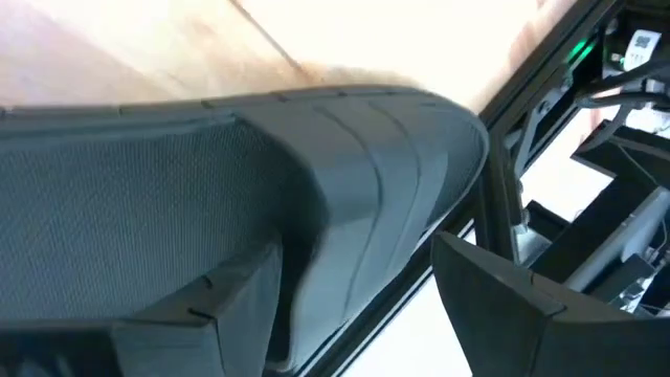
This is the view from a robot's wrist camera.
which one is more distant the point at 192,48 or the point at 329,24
The point at 329,24 is the farther one.
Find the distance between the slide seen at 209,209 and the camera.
The camera is 0.126 metres from the slide seen at 209,209.
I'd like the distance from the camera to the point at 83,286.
Roughly 0.117 metres.
